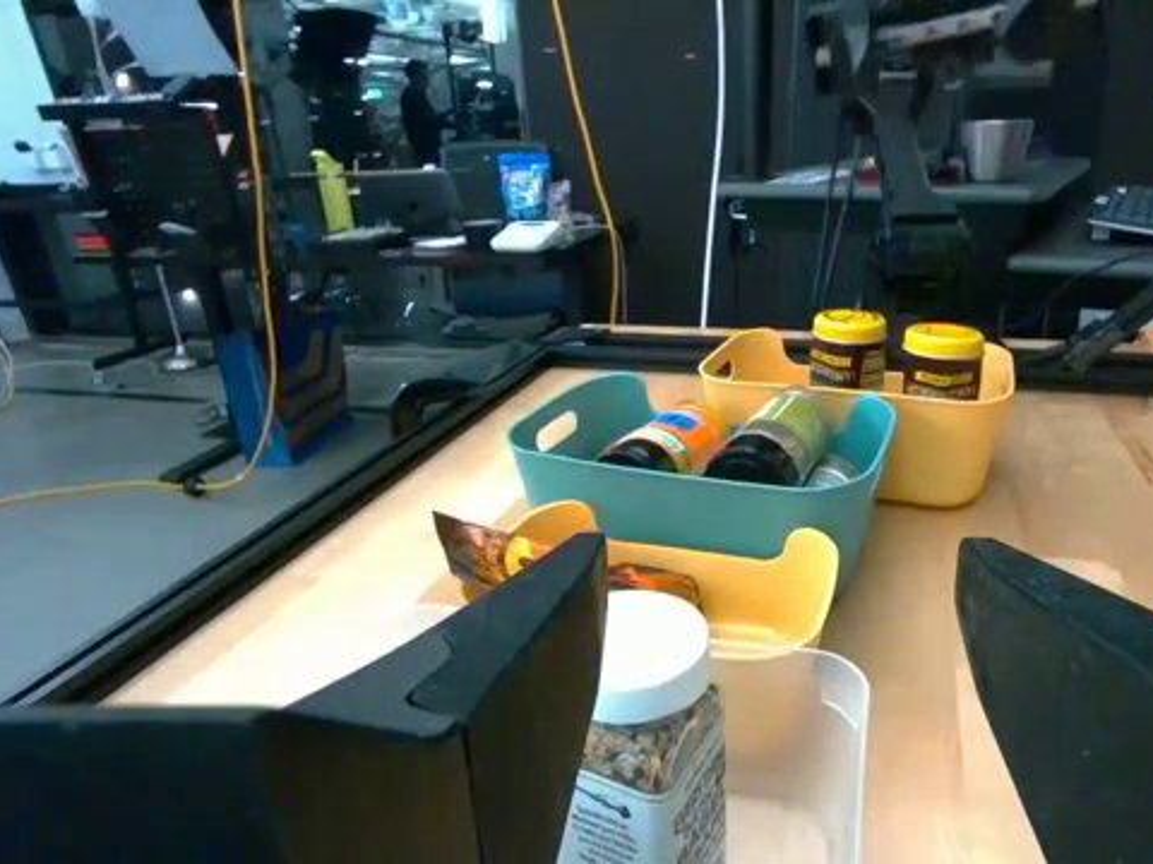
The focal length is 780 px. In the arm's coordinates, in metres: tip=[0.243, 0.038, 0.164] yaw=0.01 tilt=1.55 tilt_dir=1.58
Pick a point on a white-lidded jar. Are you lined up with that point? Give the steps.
White-lidded jar: pixel (637, 706)
Spot straight below the gripper: below the picture
Offset right in the picture ≈ -0.027 m
Offset up in the picture ≈ 0.066 m
Picture right, in the arm's axes = (cos(yaw), sin(yaw)) = (cos(0.01), sin(0.01)) = (1.000, 0.010)
Picture up, in the arm's axes = (-sin(yaw), cos(yaw)) = (-0.010, 1.000)
Move = offset right × picture right + offset up × picture up = -0.027 × (1.000, 0.010) + 0.066 × (-0.010, 1.000) = (-0.028, 0.066) m
New position = tip + move = (0.243, 0.038) + (-0.028, 0.066) = (0.215, 0.104) m
Length of the move = √((-0.028)² + 0.066²) = 0.072 m
Lined up (within 0.02 m)? 0.072 ≥ 0.02, so no
